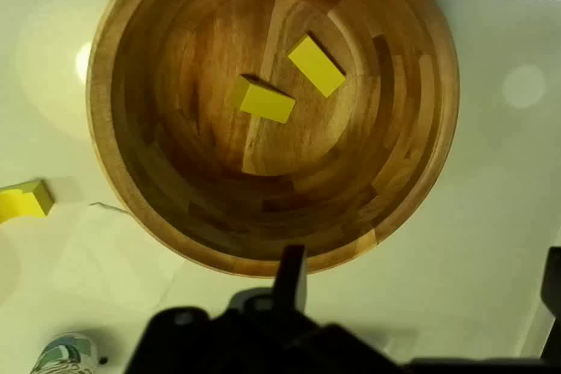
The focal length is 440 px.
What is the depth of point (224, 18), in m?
0.420
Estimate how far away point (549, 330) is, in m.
0.821
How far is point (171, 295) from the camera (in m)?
0.565
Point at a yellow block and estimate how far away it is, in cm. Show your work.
Pixel: (311, 61)
Endpoints: (298, 45), (337, 88)
Apparent size = sqrt((337 - 298)**2 + (88 - 45)**2) = 58 px
Real size ~ 5.9 cm
Distance from the camera = focal length * real size / apparent size = 440 * 5.9 / 58 = 44.8 cm
